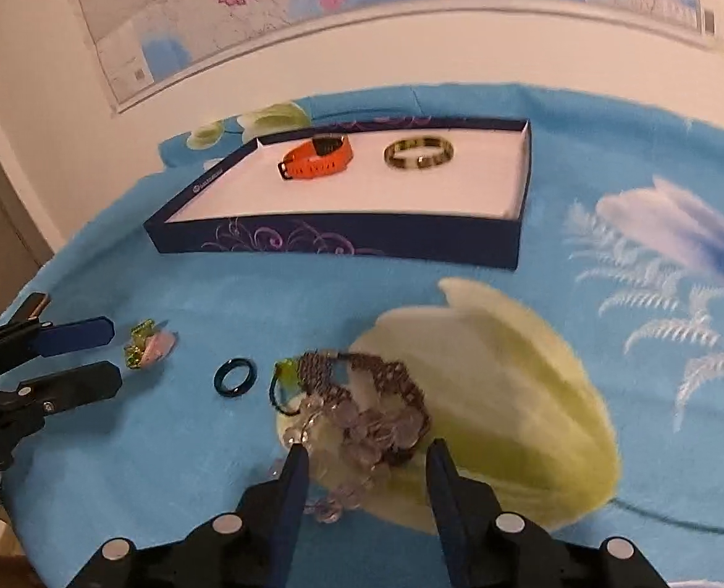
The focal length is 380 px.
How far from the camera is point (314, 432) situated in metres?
0.144

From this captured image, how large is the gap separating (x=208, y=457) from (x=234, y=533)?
9.5 centimetres

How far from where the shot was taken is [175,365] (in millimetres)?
194

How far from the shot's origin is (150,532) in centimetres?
12.0

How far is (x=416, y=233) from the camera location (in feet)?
0.653

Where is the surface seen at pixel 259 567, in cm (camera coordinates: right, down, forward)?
(-2.0, 5.0, 5.5)

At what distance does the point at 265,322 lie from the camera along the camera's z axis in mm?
202

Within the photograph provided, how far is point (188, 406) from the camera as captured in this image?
0.555 feet

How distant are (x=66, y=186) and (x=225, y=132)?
735mm

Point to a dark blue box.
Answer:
(336, 238)

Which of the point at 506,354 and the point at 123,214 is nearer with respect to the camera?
the point at 506,354

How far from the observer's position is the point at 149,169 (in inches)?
26.59

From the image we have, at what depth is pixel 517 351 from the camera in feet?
0.498

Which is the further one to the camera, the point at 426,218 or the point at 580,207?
the point at 580,207

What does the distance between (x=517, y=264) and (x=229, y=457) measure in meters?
0.173

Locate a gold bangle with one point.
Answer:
[419,154]

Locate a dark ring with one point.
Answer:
[236,378]

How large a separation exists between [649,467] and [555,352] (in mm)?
64

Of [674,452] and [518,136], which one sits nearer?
[674,452]

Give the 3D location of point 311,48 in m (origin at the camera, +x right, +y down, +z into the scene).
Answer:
(-0.064, -0.323, 0.415)

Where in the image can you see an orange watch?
(315, 157)
